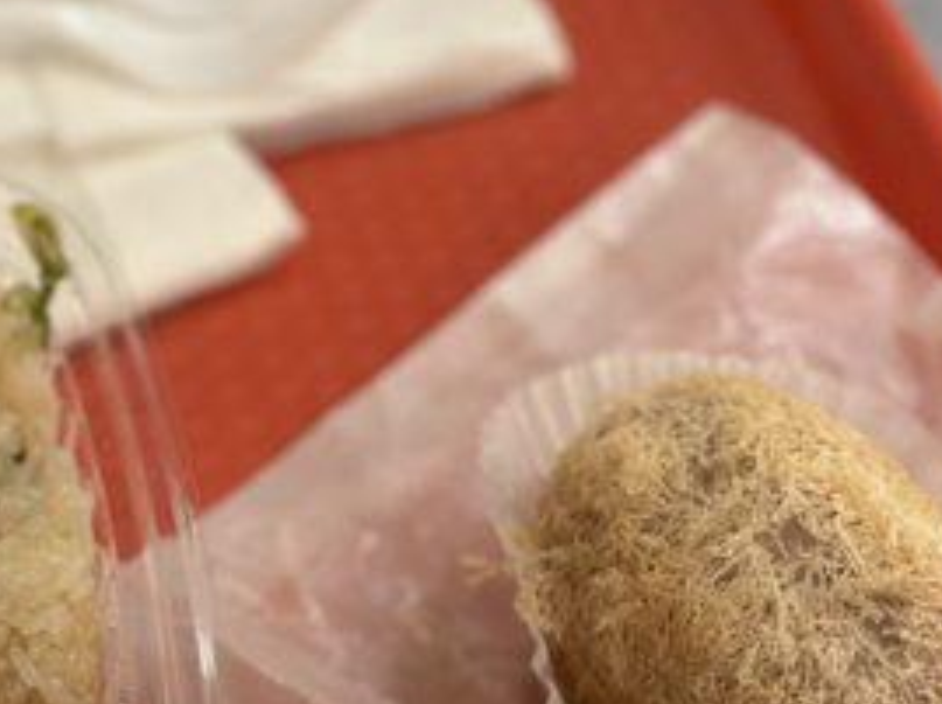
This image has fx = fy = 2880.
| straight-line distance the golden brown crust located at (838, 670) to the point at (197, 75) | 17 cm |
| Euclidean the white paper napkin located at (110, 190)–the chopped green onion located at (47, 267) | 6 cm |
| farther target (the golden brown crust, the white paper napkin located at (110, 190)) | the white paper napkin |
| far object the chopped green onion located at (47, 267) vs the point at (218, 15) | the point at (218, 15) |
